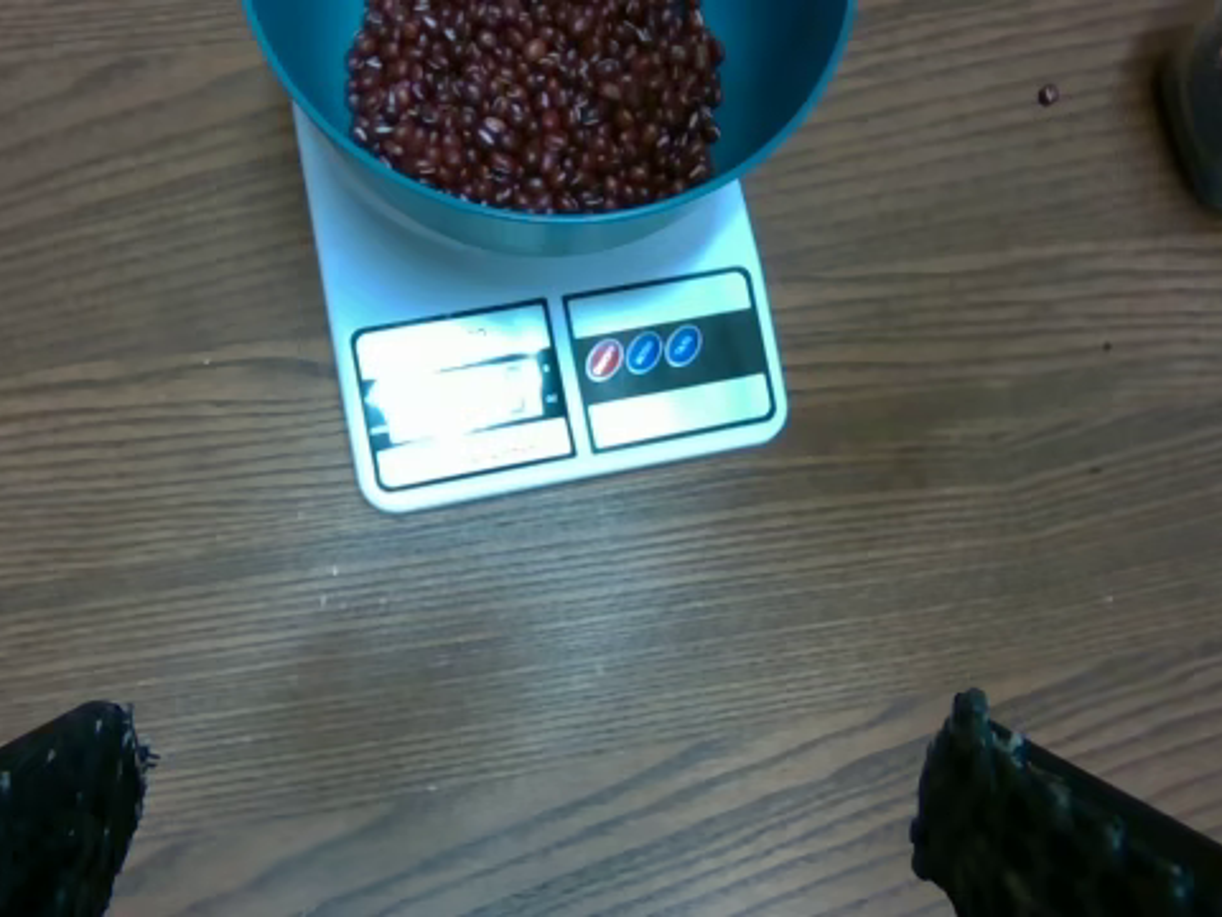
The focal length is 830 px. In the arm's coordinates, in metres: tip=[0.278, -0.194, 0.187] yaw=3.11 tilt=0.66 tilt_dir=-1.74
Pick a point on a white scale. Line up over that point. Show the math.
White scale: at (571, 383)
Going straight down, the gripper lands at: (479, 665)
Offset right in the picture ~ 0.029 m
Offset up in the picture ~ 0.096 m
Picture right, in the arm's axes = (cos(yaw), sin(yaw)) = (cos(3.11), sin(3.11)) = (-1.000, 0.032)
Picture up, in the arm's axes = (-sin(yaw), cos(yaw)) = (-0.032, -1.000)
Move = offset right * picture right + offset up * picture up = 0.029 * (-1.000, 0.032) + 0.096 * (-0.032, -1.000) = (-0.032, -0.095) m
Goal = tip + move = (0.278, -0.194) + (-0.032, -0.095) = (0.246, -0.289) m
Distance to move = sqrt((-0.032)**2 + (-0.095)**2) = 0.100 m
Lined up before moving (within 0.02 m)? 0.100 >= 0.02, so no
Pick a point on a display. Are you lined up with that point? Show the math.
Display: at (459, 396)
Going straight down, the gripper lands at: (479, 665)
Offset right in the picture ~ -0.010 m
Offset up in the picture ~ 0.091 m
Picture right, in the arm's axes = (cos(yaw), sin(yaw)) = (cos(3.11), sin(3.11)) = (-1.000, 0.032)
Picture up, in the arm's axes = (-sin(yaw), cos(yaw)) = (-0.032, -1.000)
Move = offset right * picture right + offset up * picture up = -0.010 * (-1.000, 0.032) + 0.091 * (-0.032, -1.000) = (0.007, -0.091) m
Goal = tip + move = (0.278, -0.194) + (0.007, -0.091) = (0.285, -0.285) m
Distance to move = sqrt(0.007**2 + (-0.091)**2) = 0.091 m
Lined up (within 0.02 m)? 0.091 >= 0.02, so no
